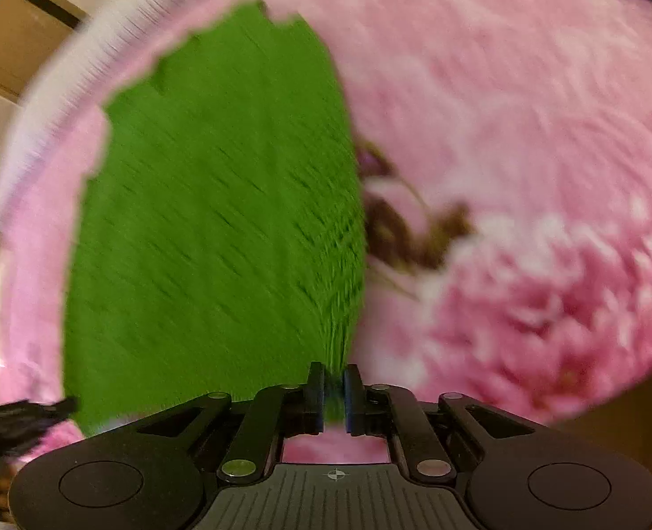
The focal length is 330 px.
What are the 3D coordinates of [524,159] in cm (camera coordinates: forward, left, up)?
(18.0, -12.6, 7.1)

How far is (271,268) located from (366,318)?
0.063 meters

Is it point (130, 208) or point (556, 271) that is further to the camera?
point (130, 208)

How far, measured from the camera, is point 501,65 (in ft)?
0.676

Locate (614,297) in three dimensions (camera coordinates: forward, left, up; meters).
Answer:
(0.137, -0.164, -0.014)

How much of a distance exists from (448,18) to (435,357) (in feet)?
1.004

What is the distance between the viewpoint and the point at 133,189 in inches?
12.90

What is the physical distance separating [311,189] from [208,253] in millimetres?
83

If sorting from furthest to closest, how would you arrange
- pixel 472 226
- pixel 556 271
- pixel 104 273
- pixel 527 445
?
1. pixel 104 273
2. pixel 472 226
3. pixel 556 271
4. pixel 527 445

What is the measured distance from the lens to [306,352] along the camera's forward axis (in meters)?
0.187

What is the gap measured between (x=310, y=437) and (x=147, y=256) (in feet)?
0.625

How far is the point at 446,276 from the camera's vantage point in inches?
7.15

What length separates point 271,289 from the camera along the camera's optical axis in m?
0.195

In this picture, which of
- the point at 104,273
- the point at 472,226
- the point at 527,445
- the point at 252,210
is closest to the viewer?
the point at 527,445

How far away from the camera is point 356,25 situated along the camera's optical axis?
11.28 inches

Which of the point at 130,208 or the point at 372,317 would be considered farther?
the point at 130,208

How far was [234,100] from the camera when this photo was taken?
0.969ft

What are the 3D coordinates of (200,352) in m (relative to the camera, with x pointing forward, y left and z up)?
(0.208, 0.085, -0.058)

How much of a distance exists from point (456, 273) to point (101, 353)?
0.302 metres

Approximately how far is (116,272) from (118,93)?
411mm

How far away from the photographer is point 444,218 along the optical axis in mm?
191

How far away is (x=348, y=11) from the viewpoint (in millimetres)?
301

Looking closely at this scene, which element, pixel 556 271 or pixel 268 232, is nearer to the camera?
pixel 556 271
